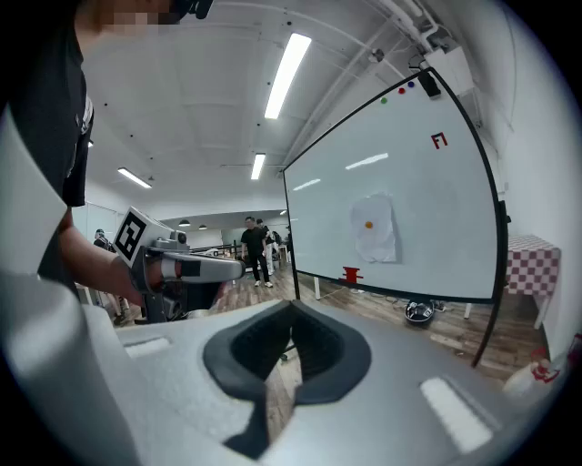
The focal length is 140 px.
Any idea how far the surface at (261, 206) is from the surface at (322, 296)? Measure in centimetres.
366.9 cm.
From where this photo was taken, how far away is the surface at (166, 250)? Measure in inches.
5.9 in.
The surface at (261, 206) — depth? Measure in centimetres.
486.7 cm.
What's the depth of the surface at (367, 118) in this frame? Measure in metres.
0.506 m.
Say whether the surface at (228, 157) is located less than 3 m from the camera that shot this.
No.
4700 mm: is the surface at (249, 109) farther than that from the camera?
No.
